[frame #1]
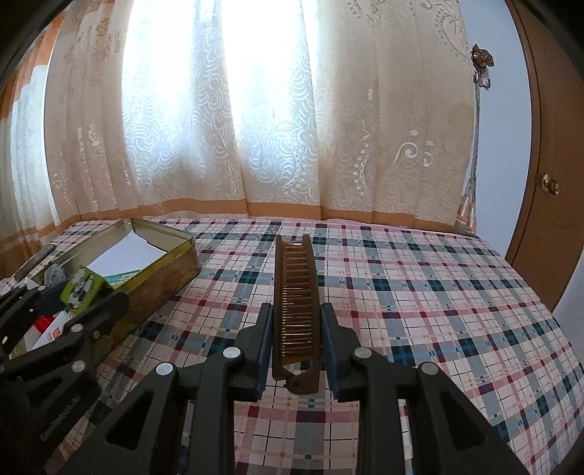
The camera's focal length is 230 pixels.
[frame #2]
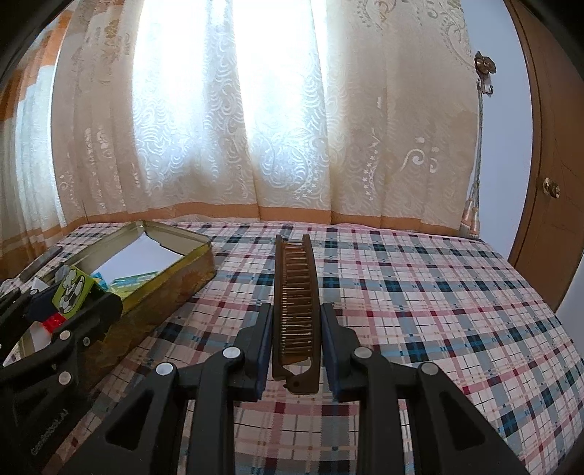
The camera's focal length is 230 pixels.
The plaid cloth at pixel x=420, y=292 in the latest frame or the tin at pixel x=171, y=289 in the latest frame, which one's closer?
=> tin
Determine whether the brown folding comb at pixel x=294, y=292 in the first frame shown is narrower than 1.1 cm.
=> no
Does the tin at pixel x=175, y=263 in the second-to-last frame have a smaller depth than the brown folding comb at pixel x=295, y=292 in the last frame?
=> no
